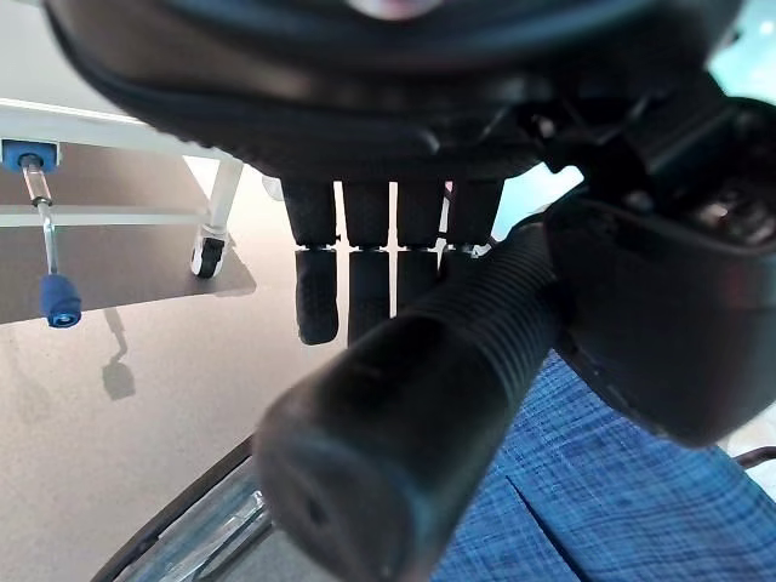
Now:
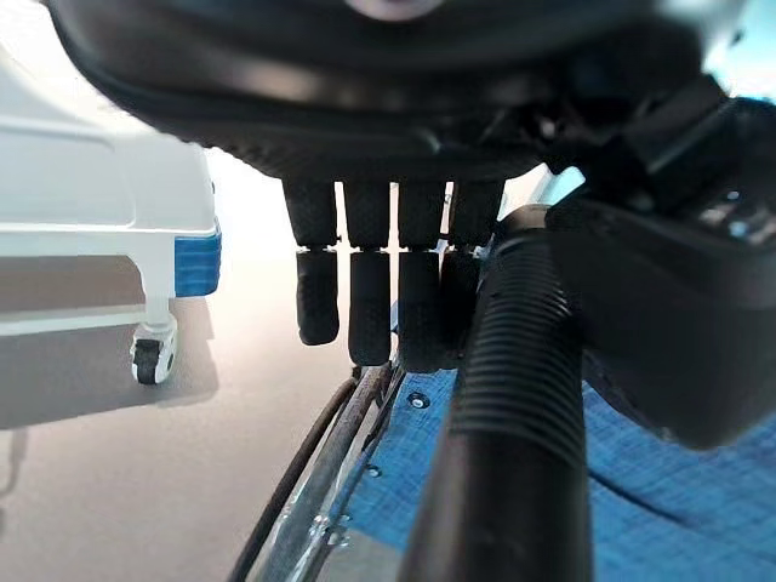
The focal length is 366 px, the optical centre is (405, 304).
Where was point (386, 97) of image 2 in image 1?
on the gripper
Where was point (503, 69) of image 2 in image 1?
on the gripper
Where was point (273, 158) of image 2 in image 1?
on the gripper
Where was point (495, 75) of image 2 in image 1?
on the gripper
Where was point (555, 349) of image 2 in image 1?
on the gripper
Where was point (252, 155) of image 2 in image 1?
on the gripper
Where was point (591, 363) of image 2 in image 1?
on the gripper
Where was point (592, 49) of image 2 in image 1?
on the gripper
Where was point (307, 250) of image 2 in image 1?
on the gripper
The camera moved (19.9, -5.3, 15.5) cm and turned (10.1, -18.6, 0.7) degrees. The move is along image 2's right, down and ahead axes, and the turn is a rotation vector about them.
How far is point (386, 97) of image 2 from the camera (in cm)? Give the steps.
Match in image 1: it moves with the camera, so can't triangulate
Depth by eye: about 5.0 cm
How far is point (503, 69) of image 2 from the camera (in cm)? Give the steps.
Match in image 1: it moves with the camera, so can't triangulate
Depth by eye: about 4.5 cm
